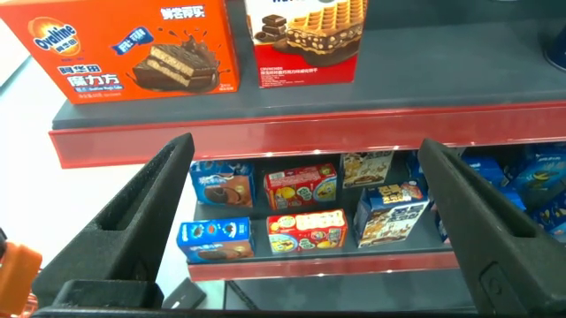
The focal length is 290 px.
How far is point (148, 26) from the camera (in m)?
0.22
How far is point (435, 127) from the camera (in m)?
0.28
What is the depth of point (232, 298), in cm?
90.0
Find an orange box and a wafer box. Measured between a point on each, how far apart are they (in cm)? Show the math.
Orange box: at (133, 49), depth ~ 23.3 cm
Wafer box: at (304, 40), depth ~ 23.9 cm
Offset across the image ~ 14.0 cm
Depth offset = 23.9 - 23.3 = 0.6 cm
Straight-line distance = sqrt(offset across the image**2 + depth offset**2) = sqrt(14.0**2 + 0.6**2) = 14.0 cm
